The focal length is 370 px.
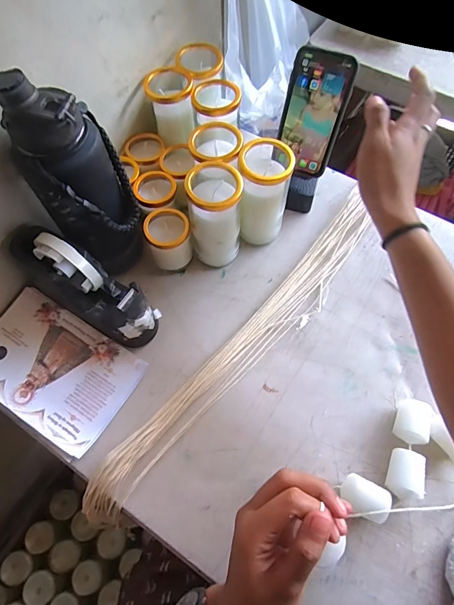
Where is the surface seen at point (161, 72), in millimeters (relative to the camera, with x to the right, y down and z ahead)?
(-95, -335, 537)

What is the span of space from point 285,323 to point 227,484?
8.49 inches

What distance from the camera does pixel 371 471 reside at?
0.432 m

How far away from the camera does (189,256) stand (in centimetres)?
53.0

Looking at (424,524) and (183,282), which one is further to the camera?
(183,282)

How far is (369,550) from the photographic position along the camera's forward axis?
398 millimetres

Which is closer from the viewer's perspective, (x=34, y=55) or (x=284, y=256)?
(x=34, y=55)

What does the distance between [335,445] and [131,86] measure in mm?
549

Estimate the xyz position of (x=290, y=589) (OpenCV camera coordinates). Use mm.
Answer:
(43, 195, 251)

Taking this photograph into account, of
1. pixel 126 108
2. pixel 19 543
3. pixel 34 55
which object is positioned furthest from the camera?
pixel 19 543

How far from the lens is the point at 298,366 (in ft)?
1.600

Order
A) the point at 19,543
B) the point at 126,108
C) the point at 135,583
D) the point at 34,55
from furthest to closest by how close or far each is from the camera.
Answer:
1. the point at 19,543
2. the point at 126,108
3. the point at 135,583
4. the point at 34,55

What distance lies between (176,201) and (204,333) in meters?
0.197

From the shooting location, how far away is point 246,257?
0.562m

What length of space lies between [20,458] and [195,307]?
1.815 ft

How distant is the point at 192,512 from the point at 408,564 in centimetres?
23.7

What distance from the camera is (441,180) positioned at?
983 millimetres

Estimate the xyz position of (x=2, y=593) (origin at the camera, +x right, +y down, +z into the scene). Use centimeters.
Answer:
(-51.5, 66.7, 84.7)

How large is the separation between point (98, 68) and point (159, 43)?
0.122 m

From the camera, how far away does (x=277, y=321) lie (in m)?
0.511

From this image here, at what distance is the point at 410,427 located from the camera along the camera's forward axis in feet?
1.401

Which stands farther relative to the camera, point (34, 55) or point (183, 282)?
point (183, 282)

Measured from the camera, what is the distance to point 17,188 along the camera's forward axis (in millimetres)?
445
